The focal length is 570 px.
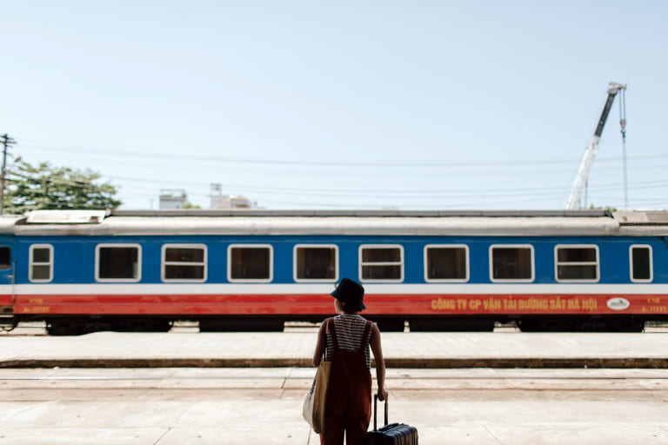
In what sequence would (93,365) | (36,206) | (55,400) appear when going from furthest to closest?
(36,206), (93,365), (55,400)

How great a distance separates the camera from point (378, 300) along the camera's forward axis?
1446 centimetres

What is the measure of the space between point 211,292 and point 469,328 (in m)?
6.78

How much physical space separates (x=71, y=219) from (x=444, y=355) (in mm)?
10334

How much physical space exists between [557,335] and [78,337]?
11302mm

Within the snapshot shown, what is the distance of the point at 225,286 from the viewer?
47.9 ft

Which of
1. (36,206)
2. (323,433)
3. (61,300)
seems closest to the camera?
(323,433)

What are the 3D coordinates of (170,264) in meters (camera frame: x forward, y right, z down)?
(14.67, -4.21, 1.09)

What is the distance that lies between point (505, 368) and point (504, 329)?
10.3 m

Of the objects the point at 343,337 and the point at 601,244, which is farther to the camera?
the point at 601,244

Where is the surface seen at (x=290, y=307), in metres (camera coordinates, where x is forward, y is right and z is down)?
(14.49, -1.10, 2.16)

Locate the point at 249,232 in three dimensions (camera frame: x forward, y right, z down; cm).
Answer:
(1477, -220, 26)

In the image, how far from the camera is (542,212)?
15633 millimetres

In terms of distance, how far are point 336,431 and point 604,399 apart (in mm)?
5695

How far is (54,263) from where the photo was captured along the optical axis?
578 inches

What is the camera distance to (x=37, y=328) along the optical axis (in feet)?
63.1

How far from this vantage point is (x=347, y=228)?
14727mm

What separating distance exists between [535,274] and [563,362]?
461 cm

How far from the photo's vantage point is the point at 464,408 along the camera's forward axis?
25.1 ft

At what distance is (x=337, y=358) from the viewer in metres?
4.19

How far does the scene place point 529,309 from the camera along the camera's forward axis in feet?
48.2

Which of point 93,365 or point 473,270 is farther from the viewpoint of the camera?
point 473,270

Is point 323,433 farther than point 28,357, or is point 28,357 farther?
point 28,357
